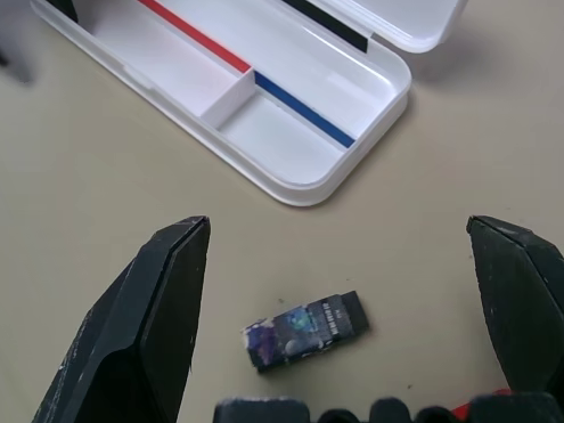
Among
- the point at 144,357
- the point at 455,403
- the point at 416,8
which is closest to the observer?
the point at 144,357

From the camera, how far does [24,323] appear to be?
0.581 ft

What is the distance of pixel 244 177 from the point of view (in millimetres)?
196

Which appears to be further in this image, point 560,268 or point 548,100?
point 548,100

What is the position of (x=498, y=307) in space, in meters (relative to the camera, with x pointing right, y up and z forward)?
(0.050, -0.022, 0.101)

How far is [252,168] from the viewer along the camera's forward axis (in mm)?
186

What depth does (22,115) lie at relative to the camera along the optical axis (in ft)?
0.708

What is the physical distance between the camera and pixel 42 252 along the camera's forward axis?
18.8 centimetres

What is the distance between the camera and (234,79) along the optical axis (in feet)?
0.699

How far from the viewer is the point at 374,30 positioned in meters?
0.200

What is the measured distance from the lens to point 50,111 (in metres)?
0.215

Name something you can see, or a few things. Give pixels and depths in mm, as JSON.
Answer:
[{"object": "tray", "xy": [286, 127], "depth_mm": 200}, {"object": "small dark block", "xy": [304, 331], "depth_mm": 160}]

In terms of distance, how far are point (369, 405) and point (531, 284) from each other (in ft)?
0.299

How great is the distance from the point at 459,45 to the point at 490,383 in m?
0.159

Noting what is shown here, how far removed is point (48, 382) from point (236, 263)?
80 mm

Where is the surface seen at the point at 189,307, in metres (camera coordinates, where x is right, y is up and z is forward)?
(-0.021, -0.022, 0.103)

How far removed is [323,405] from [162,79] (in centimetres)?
16.0

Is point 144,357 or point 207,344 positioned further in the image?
point 207,344
